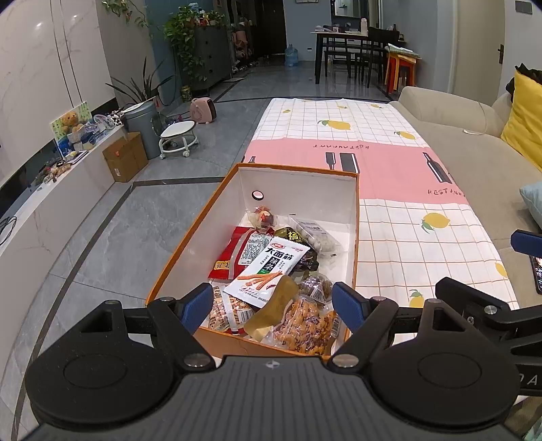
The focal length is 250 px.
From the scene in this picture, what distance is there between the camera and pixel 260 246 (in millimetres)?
393

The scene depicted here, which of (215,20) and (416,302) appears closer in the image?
(416,302)

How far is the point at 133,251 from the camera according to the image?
3.345ft

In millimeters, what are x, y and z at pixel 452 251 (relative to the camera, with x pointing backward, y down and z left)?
(-391, 47, -343)

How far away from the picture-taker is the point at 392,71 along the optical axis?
218.2 cm

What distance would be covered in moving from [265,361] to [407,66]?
118.06 inches

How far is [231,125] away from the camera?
6.374 feet

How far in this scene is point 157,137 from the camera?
5.193 feet

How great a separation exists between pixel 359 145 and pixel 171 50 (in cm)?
275.0

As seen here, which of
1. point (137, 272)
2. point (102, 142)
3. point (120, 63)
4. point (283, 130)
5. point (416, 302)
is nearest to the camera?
point (416, 302)

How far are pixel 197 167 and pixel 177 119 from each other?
3.405ft

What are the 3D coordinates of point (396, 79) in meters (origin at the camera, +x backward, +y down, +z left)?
(-2.169, -1.607, -1.355)

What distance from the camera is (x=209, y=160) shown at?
1.530 meters

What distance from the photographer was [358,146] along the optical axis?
2.274ft

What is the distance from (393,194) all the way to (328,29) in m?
3.440

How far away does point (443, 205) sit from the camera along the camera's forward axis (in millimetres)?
484

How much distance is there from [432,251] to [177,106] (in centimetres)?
300.3

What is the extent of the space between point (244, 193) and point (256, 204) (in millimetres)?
33

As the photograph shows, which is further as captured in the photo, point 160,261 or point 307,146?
point 160,261

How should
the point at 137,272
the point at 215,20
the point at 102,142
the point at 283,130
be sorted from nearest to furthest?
the point at 283,130
the point at 137,272
the point at 102,142
the point at 215,20

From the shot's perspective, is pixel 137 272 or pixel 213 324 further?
pixel 137 272

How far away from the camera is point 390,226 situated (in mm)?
456

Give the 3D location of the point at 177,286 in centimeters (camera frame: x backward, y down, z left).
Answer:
(-30.0, 7.6, 12.1)
